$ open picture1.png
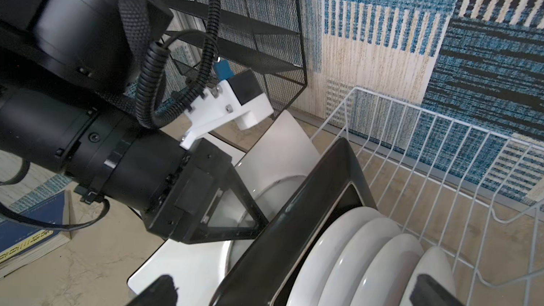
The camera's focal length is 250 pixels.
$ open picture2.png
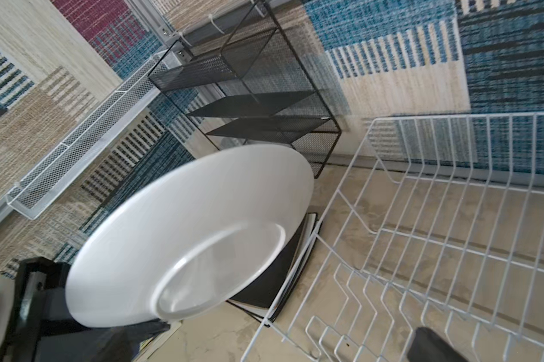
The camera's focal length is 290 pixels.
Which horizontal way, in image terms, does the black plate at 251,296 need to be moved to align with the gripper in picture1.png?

right

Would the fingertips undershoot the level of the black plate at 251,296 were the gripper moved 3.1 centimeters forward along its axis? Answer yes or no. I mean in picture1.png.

Yes

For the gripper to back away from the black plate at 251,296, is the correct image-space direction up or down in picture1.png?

up

